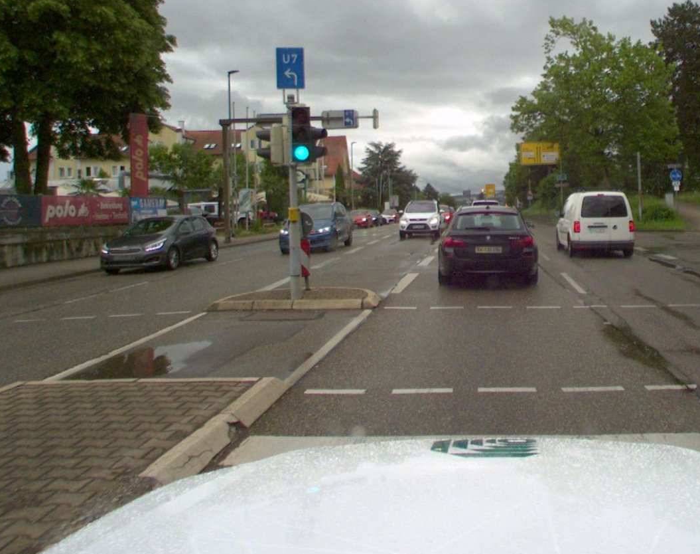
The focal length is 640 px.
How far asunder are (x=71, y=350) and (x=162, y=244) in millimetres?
10853

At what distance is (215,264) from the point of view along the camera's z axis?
19.8 m

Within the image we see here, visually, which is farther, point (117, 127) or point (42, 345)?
point (117, 127)

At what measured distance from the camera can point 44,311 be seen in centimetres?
1147

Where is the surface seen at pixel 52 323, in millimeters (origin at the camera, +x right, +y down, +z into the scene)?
(-3939, 563, 10035)

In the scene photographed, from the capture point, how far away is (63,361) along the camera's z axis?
23.8 feet

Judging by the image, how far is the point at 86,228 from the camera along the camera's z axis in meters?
23.5

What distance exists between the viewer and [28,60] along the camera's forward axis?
1009 inches

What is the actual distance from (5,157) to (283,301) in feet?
89.1

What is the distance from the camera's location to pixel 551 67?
4152 centimetres

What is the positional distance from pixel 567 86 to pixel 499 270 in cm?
3311

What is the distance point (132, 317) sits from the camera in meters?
10.0

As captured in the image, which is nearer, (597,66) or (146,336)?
(146,336)

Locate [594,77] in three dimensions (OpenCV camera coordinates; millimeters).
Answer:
(15129, -12058, 36613)

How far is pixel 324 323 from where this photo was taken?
8.60 meters

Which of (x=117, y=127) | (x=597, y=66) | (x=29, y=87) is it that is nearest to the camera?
(x=29, y=87)

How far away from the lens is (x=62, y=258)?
72.5 feet

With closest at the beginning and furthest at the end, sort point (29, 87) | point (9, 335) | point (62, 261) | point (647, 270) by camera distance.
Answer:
point (9, 335), point (647, 270), point (62, 261), point (29, 87)

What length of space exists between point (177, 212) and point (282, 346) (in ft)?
78.3

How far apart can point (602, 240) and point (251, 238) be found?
2297cm

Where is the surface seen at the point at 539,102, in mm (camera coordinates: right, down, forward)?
(12648, -11290, 40036)

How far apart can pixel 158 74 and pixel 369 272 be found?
22013mm
